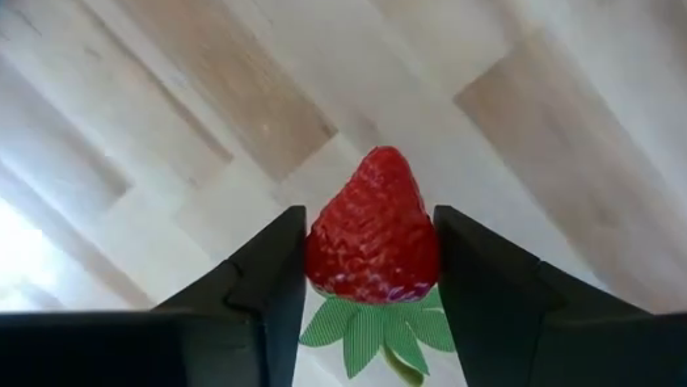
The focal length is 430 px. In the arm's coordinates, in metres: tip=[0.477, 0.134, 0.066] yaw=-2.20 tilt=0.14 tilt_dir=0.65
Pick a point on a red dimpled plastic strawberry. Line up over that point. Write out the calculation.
Red dimpled plastic strawberry: at (372, 234)
Where the gripper would land: (378, 229)
Offset right in the image ~ -0.001 m
Offset up in the image ~ 0.009 m
Image right, in the arm's axes = (cos(yaw), sin(yaw)) = (cos(-2.20), sin(-2.20)) = (-0.589, -0.808)
Image up, in the arm's axes = (-sin(yaw), cos(yaw)) = (0.808, -0.589)
Move = offset right * image right + offset up * image up = -0.001 * (-0.589, -0.808) + 0.009 * (0.808, -0.589) = (0.008, -0.004) m
New position = tip + move = (0.477, 0.134) + (0.008, -0.004) = (0.485, 0.130) m
Distance to move = sqrt(0.008**2 + (-0.004)**2) = 0.009 m
Already lined up (within 0.02 m)? 0.009 < 0.02, so yes
